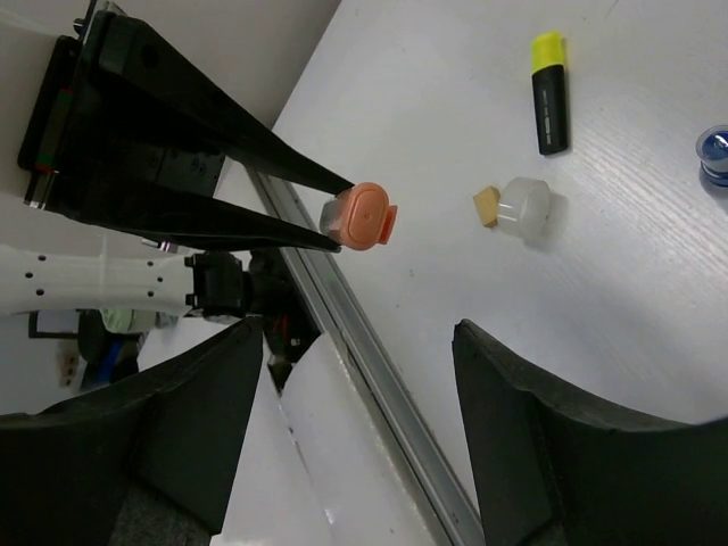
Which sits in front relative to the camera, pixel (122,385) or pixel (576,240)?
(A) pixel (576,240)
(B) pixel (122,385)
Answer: B
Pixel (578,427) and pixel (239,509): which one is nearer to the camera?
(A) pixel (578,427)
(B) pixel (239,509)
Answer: A
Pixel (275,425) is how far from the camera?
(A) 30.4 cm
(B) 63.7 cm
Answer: B
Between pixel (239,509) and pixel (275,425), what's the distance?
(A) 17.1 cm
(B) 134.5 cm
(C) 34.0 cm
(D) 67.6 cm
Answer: A
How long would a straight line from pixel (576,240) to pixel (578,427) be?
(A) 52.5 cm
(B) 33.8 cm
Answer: B
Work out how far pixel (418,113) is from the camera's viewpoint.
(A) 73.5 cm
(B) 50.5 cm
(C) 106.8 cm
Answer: B
